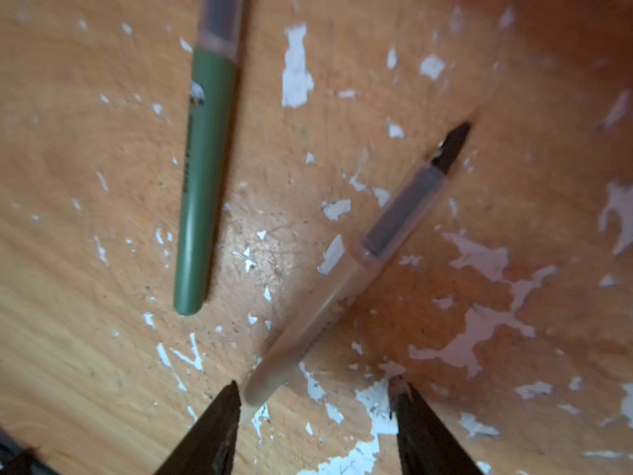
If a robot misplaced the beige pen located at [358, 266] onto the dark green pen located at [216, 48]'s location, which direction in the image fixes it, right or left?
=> right
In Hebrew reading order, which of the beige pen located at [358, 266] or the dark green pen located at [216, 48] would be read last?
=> the dark green pen
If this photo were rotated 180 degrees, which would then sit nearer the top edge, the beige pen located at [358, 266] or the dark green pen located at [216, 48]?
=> the beige pen
